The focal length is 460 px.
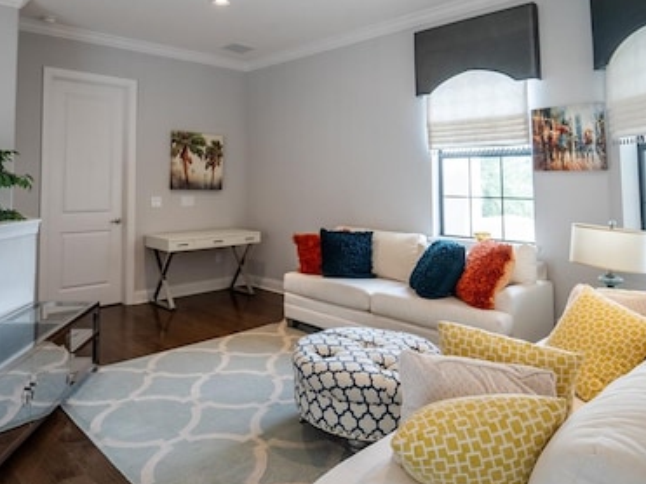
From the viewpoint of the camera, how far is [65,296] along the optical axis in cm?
431

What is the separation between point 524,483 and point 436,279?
2.64 meters

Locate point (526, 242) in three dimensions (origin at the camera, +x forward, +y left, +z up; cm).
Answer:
(404, -156, -2)

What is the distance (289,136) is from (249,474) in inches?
165

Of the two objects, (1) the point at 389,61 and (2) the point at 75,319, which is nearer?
(2) the point at 75,319

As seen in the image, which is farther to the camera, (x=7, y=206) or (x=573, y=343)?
(x=7, y=206)

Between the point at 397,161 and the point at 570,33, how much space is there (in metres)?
1.57

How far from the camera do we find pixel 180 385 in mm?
2853

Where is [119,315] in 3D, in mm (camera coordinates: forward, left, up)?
(4349, 2060, -745)

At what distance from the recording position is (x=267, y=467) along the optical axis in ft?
6.82

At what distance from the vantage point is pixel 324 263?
14.1 feet

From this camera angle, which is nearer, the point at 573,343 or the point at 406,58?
the point at 573,343

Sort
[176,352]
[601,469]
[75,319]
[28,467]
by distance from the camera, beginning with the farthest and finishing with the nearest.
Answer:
[176,352]
[75,319]
[28,467]
[601,469]

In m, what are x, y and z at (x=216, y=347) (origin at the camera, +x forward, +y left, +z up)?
(3.60, 0.87, -0.85)

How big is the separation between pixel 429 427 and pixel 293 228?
4556 mm

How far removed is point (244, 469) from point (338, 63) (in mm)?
4195

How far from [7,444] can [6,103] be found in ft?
8.94

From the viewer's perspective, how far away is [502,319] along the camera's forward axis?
326 centimetres

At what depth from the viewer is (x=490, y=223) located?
4328mm

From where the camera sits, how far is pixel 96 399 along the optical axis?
2588 millimetres

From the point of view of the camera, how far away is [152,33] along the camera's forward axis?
4.50 meters

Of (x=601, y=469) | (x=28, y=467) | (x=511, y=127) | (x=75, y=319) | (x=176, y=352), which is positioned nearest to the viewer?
(x=601, y=469)

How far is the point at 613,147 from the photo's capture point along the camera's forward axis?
3.60 m
